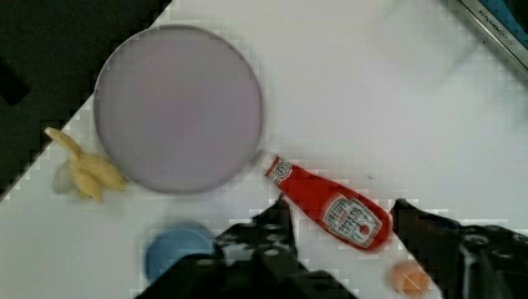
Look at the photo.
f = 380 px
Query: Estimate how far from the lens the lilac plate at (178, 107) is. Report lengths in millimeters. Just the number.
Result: 561
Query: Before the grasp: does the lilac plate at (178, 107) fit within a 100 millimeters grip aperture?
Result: No.
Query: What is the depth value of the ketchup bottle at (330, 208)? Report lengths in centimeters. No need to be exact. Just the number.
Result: 52
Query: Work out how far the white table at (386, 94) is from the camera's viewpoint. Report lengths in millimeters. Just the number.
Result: 590
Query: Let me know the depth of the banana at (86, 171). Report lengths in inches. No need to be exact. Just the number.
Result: 21
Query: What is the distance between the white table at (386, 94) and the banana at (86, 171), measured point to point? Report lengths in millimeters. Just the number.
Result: 451
